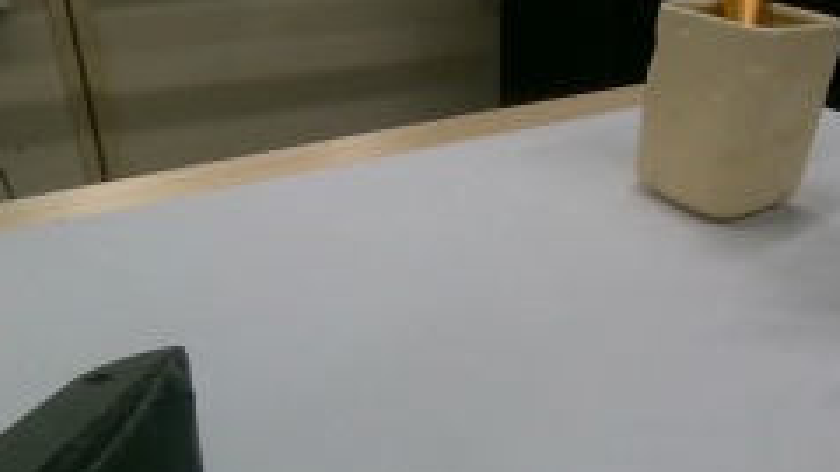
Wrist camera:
- Is a small leftward camera yaw a good way to centre the cup?
- no
- For the cup to be deleted by the crop, which half of the frame should be trimmed off, right or left?
- right
